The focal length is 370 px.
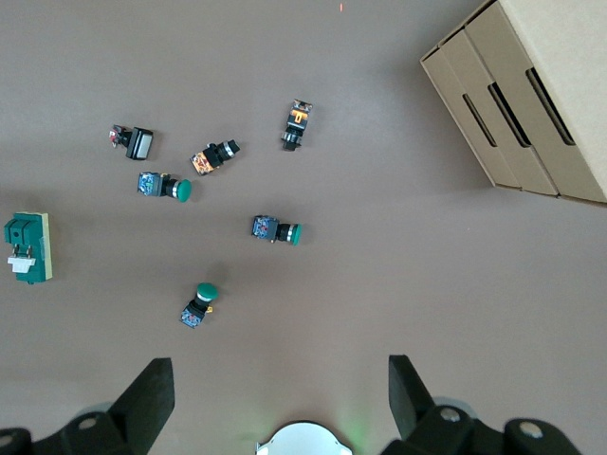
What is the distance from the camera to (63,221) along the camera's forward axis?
2.103 feet

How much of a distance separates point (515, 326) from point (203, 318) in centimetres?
56.8

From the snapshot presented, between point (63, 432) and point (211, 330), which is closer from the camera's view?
point (63, 432)

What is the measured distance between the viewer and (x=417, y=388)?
0.396ft

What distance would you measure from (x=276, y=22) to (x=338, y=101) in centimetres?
15.5

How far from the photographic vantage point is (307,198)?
0.627 meters

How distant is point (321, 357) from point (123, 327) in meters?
0.374

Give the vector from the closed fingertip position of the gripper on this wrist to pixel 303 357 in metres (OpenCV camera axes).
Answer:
(0.006, 0.183, 0.526)

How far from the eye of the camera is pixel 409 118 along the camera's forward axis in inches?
23.46

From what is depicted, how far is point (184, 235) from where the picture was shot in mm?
643

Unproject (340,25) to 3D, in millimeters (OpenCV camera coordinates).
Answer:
(53, -318, 569)

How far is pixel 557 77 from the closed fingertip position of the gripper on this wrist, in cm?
36.7

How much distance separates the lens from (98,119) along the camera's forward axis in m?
0.604

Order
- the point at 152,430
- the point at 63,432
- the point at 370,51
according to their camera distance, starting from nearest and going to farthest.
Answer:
the point at 63,432, the point at 152,430, the point at 370,51

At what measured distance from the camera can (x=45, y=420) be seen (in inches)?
28.76

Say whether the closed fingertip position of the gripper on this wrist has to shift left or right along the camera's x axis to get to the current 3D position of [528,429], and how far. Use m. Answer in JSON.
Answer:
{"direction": "right", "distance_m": 0.069}

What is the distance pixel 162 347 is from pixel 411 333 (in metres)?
0.466

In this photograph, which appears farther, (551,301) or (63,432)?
(551,301)

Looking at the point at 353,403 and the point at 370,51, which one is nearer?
the point at 370,51

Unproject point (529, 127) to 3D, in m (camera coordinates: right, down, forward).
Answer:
(0.253, -0.115, 0.411)

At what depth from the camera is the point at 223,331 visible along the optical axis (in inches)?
26.82

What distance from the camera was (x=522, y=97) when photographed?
1.281 ft

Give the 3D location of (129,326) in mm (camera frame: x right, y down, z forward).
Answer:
(-330, 183, 683)

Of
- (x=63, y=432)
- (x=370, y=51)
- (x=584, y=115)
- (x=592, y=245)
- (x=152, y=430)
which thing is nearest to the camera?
(x=63, y=432)

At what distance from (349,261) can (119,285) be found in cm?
41.9

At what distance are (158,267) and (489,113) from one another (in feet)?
1.900

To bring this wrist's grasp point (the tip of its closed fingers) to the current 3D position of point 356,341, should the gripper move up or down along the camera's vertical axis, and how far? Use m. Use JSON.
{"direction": "down", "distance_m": 0.150}
